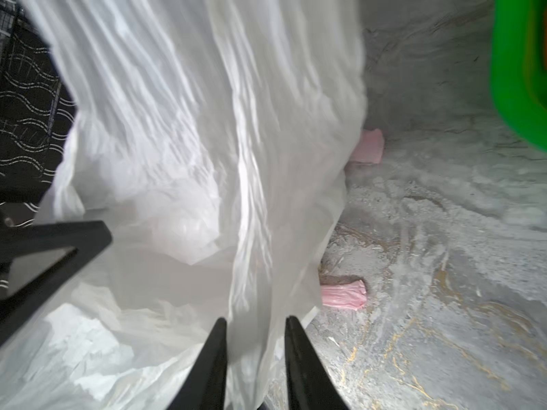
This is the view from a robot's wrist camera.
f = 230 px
Could you figure out which of the spot at x=211, y=379 and the spot at x=35, y=58 is farther away? The spot at x=35, y=58 is further.
How far back from the lens is the spot at x=239, y=323? Use meters. Its depth is about 0.085 metres.
What is the depth value of the spot at x=450, y=211? Use meters. It's 0.253 metres away.
Which is further into the scene, the spot at x=452, y=15 or the spot at x=442, y=395? the spot at x=452, y=15
Report the depth value at the spot at x=318, y=361. Use meters. That's 0.074 metres.
For the log: distance between the spot at x=450, y=211 and the spot at x=452, y=15? Use meters. Somewhere around 0.217 metres.
how far the spot at x=442, y=395 from the spot at x=35, y=58
Use meters. My estimate is 0.881 metres.
